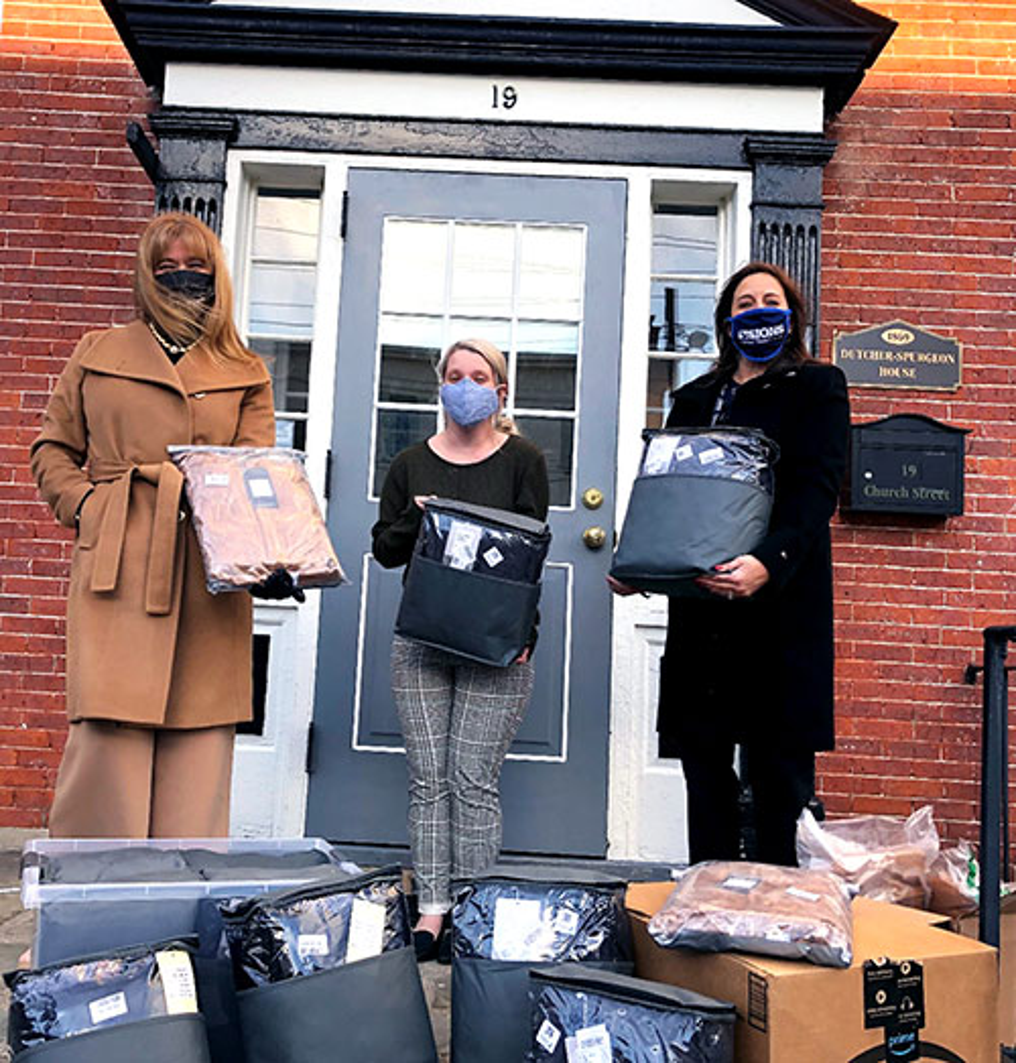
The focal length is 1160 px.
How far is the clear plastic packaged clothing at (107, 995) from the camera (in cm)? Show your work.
Edges: (8, 1010), (198, 1001)
Physical span ≈ 30.4 cm
Span in pixels = √((198 − 8)² + (1010 − 1001)²) = 190 px
Depth = focal length × physical span ÷ span in pixels = 1160 × 30.4 ÷ 190 = 185.6 cm
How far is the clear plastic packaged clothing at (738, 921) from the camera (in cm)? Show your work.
Edges: (650, 917), (853, 941)
Physical span ≈ 36.9 cm
Span in pixels = √((853 − 650)² + (941 − 917)²) = 204 px
Depth = focal length × physical span ÷ span in pixels = 1160 × 36.9 ÷ 204 = 209.8 cm
